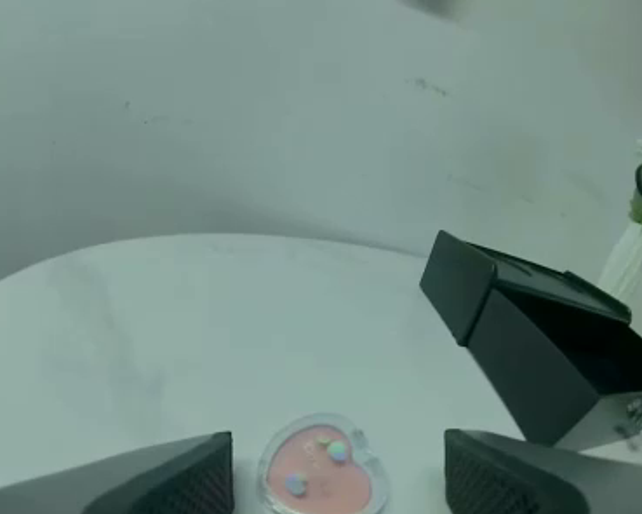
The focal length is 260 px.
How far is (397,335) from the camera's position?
0.735 ft

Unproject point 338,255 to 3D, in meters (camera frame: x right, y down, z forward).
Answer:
(0.028, -0.003, 0.423)

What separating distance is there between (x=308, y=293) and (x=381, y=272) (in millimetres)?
149

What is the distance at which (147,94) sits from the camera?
474mm

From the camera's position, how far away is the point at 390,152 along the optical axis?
1.562 feet

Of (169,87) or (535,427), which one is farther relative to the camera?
(169,87)

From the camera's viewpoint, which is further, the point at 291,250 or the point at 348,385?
the point at 291,250

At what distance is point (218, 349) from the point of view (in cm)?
17.0

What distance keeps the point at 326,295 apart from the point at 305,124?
13.74 inches

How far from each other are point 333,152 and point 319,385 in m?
0.433

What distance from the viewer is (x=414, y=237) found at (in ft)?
1.690

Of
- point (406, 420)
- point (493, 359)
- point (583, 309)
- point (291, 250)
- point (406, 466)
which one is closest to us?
point (406, 466)

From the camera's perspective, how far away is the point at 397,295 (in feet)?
1.029

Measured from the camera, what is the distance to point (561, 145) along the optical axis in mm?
432

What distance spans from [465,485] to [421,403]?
9.5 centimetres

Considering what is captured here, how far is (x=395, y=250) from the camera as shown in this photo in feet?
1.718

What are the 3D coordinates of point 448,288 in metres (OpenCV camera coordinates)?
(0.141, 0.032, 0.272)

